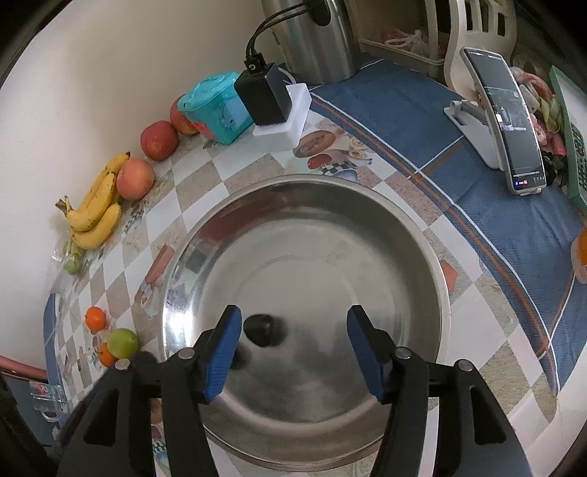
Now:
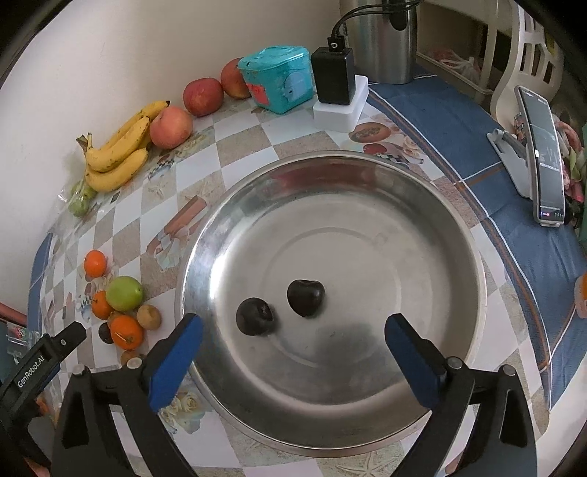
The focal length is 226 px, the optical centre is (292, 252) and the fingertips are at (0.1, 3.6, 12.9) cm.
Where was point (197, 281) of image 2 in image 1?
[175, 327]
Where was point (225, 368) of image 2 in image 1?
[213, 404]
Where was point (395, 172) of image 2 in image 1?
[333, 186]
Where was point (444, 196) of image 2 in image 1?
[395, 196]
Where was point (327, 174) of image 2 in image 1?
[271, 203]
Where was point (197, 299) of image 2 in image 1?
[178, 343]
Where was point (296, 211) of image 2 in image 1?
[250, 245]
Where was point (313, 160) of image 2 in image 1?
[253, 194]
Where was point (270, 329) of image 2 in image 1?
[245, 361]
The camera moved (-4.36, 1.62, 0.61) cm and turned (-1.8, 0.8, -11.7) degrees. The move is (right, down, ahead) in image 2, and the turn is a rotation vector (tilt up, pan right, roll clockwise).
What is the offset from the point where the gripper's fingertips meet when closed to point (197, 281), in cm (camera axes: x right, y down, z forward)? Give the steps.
Same point in image 1: (175, 327)
Lens distortion: too large to triangulate
Estimated depth ≈ 17.6 cm
Right of the camera ≈ -7.9 cm
Down from the camera ≈ 2.5 cm
Offset = (right, down, depth) - fingertips = (-7.9, 2.5, 17.6) - (0.1, 3.6, 12.9) = (-8.0, -1.1, 4.7) cm
Is that point where the fingertips would close? no
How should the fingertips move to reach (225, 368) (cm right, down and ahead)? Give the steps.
Same point in image 1: (213, 404)
Lens distortion: too large to triangulate
Estimated depth ≈ 15.3 cm
Right of the camera ≈ -5.2 cm
Down from the camera ≈ 9.0 cm
Offset = (right, down, depth) - fingertips = (-5.2, 9.0, 15.3) - (0.1, 3.6, 12.9) = (-5.3, 5.4, 2.4) cm
Is that point where the fingertips would close? no
